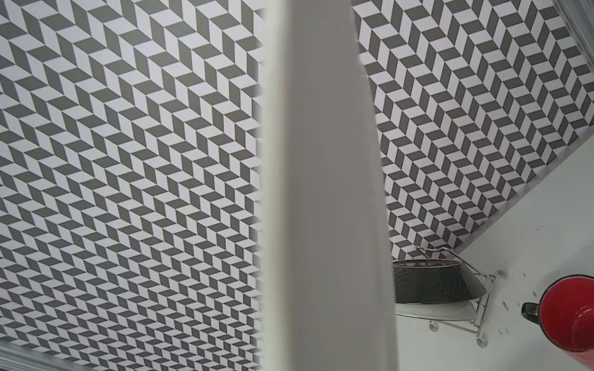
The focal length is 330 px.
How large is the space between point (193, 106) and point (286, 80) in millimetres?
491

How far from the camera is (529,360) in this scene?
0.403 m

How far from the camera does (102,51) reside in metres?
0.496

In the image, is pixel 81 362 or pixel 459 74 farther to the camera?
pixel 81 362

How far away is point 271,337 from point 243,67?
47.6 cm

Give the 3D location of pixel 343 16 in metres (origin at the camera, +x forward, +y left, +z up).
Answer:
(0.089, -0.014, 0.042)

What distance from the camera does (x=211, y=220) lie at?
0.626 m

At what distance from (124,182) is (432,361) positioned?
592 mm

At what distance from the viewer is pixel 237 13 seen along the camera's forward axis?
1.507ft

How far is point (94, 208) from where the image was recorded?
0.624 meters

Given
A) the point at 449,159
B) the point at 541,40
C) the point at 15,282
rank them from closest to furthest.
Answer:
the point at 541,40
the point at 449,159
the point at 15,282

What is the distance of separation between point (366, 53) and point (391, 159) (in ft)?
0.562

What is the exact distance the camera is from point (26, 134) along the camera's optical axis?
563 millimetres

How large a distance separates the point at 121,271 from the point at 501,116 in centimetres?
74.2

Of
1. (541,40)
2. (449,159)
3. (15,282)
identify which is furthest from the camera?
(15,282)

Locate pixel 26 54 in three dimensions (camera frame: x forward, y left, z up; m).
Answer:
(0.505, 0.341, 0.157)

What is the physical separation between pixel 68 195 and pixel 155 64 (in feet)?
0.886

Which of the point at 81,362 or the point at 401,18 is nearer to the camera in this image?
the point at 401,18

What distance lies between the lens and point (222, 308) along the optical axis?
73.2 centimetres

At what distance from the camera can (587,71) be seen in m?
0.456

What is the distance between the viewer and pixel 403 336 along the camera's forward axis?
24.57 inches

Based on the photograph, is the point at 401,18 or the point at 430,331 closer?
the point at 401,18

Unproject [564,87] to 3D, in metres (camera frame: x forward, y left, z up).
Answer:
(0.470, -0.435, 0.149)
